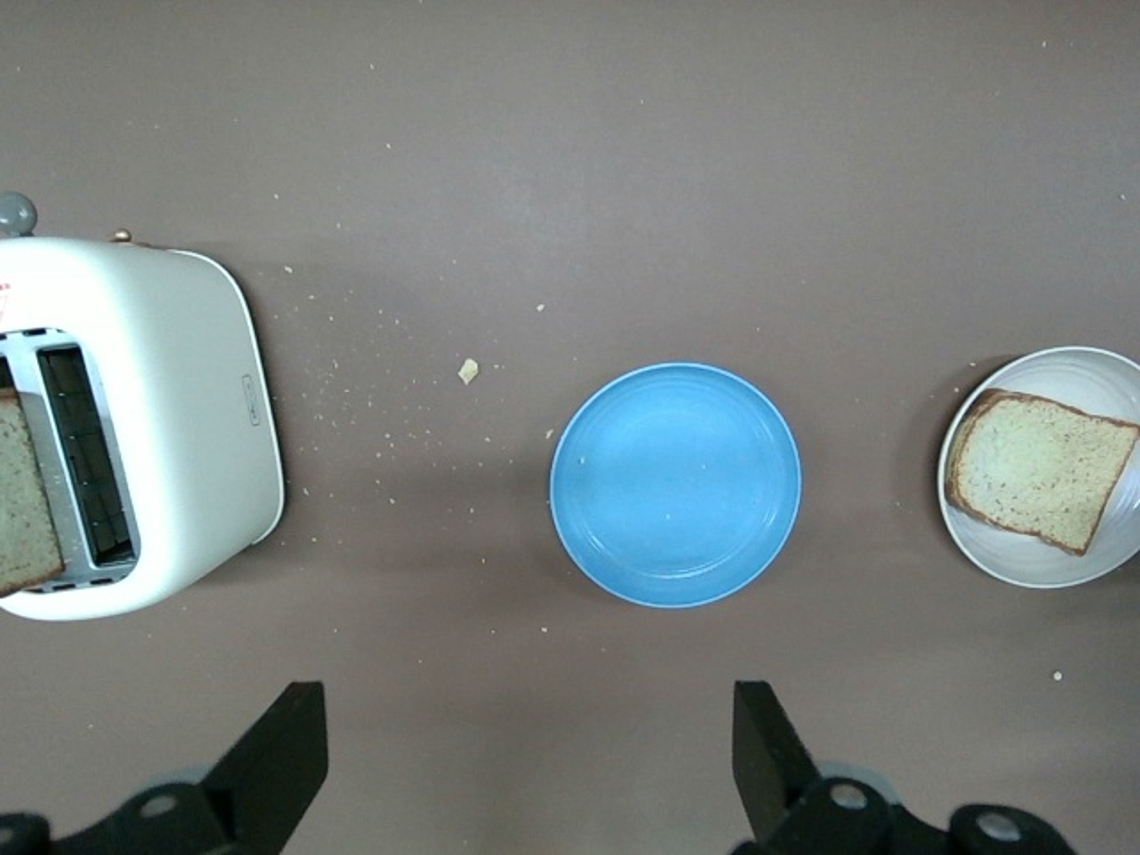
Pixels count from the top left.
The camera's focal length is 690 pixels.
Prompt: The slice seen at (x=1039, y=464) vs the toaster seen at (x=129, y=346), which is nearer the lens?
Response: The nearer one is the toaster.

